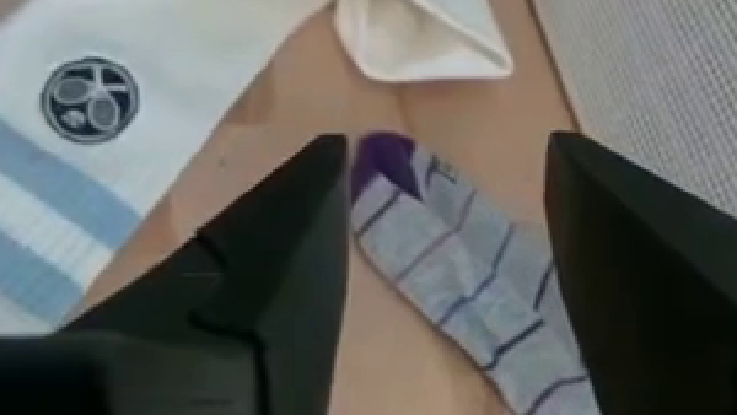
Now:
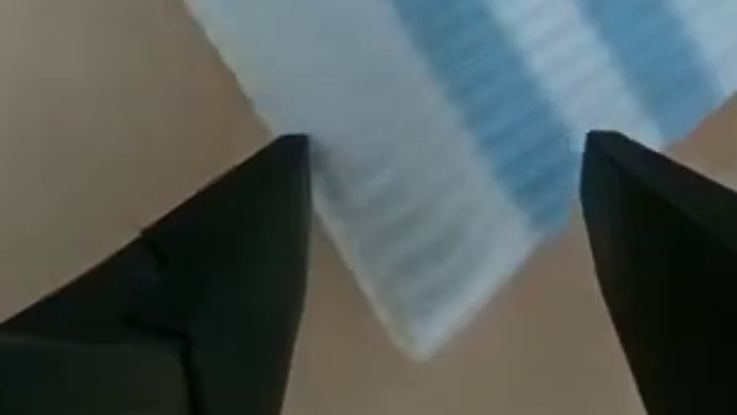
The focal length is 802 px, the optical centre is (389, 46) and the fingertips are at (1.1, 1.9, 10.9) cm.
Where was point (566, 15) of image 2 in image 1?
[38, 211]
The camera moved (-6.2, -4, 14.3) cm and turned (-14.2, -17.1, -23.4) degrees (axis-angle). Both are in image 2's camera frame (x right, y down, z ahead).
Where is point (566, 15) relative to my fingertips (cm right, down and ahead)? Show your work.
Same point in image 1: (38, 211)
Lens distortion: small
With the camera's turn undone = (38, 211) rotated by (14.2, 17.1, 23.4) degrees = (298, -85)
Shift in x = 298 - 566 = -268 px
Pixels from centre = 298 - 389 = -91 px
Depth = (focal length * move right - pixels from centre * move ahead) / shift = (802 * (-6.2) - (-91) * 14.3) / (-268) = (-4972.4 - (-1301.3)) / (-268) = -3671.1 / (-268) = 13.7 cm
Right of the camera = (x - centre x) * depth / focal length = (566 - 389) * 13.7 / 802 = 3.0 cm
Down from the camera = (y - centre y) * depth / focal length = (15 - 46) * 13.7 / 802 = -0.5 cm
Offset = (right, down, depth) - fingertips = (3.0, -0.5, 13.7) - (1.1, 1.9, 10.9) = (1.9, -2.4, 2.8) cm
Would the fingertips close on that exact spot? no
